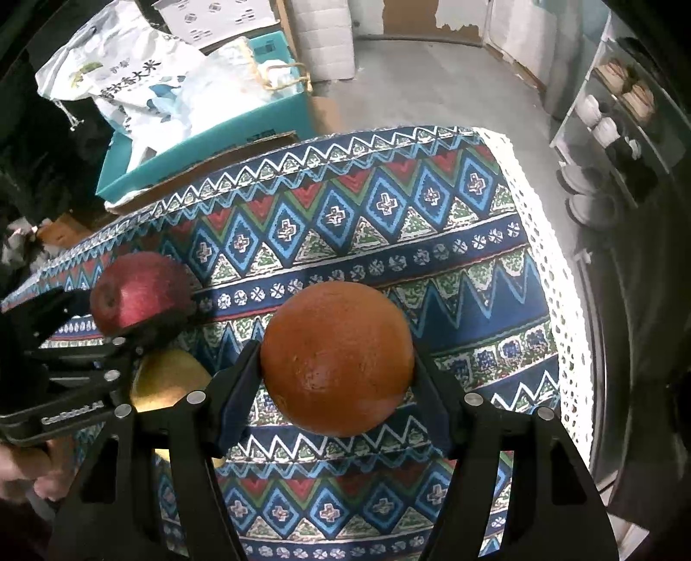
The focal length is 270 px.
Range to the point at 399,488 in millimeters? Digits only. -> 130
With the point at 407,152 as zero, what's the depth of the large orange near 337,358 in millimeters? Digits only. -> -92
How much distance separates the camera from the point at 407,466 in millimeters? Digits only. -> 134
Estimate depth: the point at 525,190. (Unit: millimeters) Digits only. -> 154
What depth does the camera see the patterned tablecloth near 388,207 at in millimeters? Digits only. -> 177
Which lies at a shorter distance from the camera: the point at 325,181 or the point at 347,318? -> point at 347,318
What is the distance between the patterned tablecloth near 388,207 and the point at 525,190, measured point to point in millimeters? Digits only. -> 109
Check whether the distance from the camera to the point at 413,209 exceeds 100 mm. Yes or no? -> Yes
